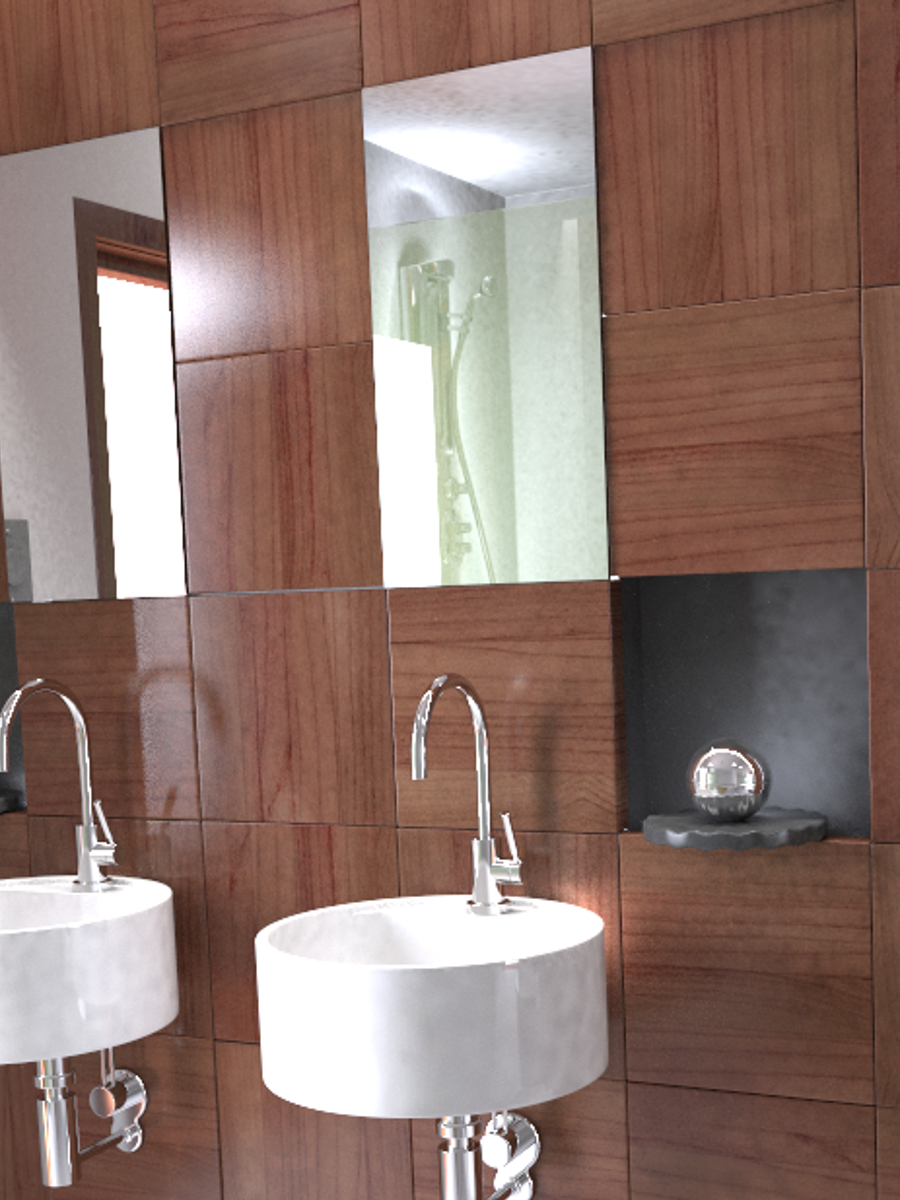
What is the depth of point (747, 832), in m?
2.084
